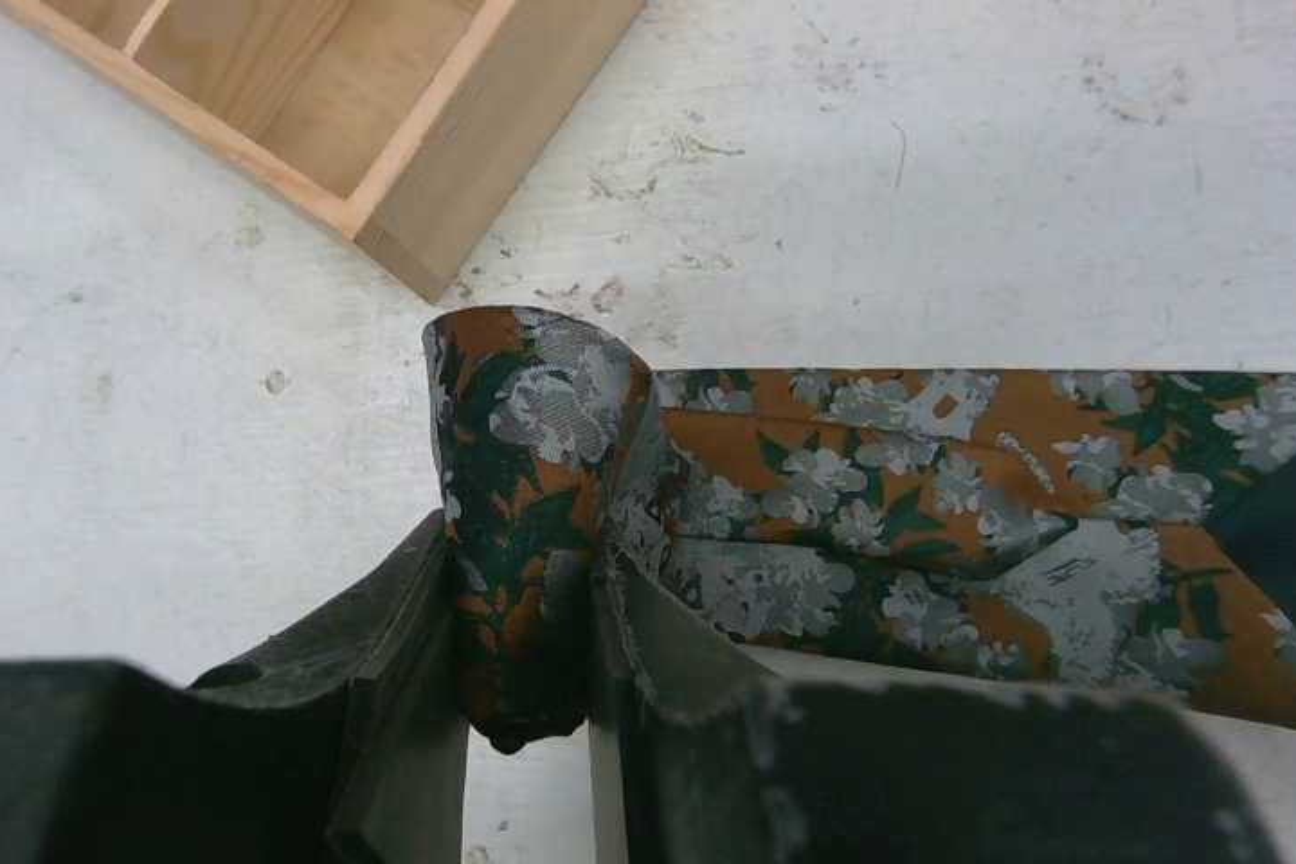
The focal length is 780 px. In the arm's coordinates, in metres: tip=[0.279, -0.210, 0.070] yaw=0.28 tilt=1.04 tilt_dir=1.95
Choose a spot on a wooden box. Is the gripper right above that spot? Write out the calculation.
Wooden box: pixel (386, 103)
Spot straight below the gripper: (526, 530)
Gap right in the image: about -0.055 m
Gap up in the image: about 0.126 m
Image right, in the arm's axes = (cos(yaw), sin(yaw)) = (cos(0.28), sin(0.28)) = (0.961, 0.276)
Image up, in the arm's axes = (-sin(yaw), cos(yaw)) = (-0.276, 0.961)
Move = gap right * image right + gap up * image up = -0.055 * (0.961, 0.276) + 0.126 * (-0.276, 0.961) = (-0.088, 0.106) m
Target = tip + move = (0.279, -0.210) + (-0.088, 0.106) = (0.191, -0.104) m
Distance to move = sqrt((-0.088)^2 + 0.106^2) = 0.138 m
Lined up (within 0.02 m)? 0.138 >= 0.02, so no
